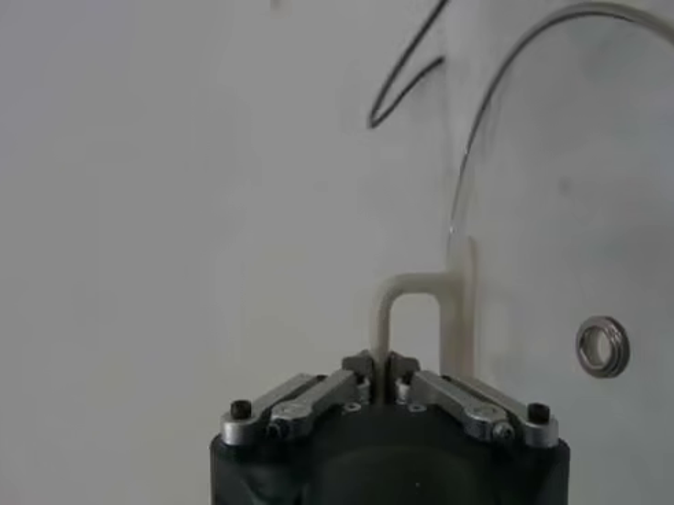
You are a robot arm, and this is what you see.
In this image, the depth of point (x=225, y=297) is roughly 56 cm.
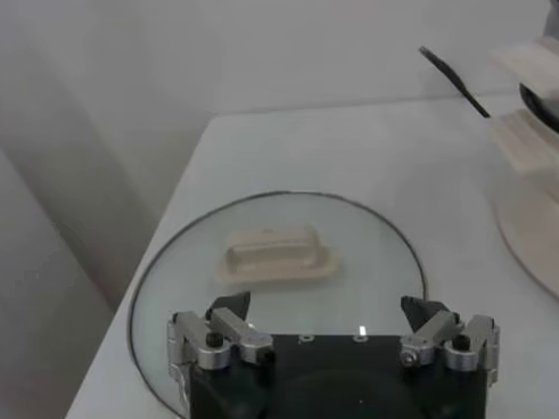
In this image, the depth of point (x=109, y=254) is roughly 93 cm.
